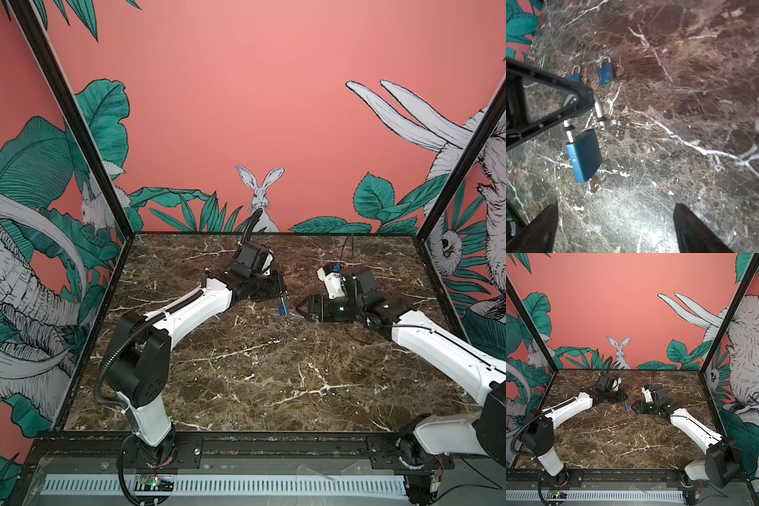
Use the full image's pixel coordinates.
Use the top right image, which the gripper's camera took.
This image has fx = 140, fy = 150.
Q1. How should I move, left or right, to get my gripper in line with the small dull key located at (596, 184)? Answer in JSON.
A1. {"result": "left"}

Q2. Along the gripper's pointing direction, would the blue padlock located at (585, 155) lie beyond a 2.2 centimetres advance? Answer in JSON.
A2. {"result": true}

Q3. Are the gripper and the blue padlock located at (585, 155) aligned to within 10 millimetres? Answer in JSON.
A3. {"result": false}

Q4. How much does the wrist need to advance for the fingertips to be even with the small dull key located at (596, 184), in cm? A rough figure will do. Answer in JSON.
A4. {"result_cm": 16}

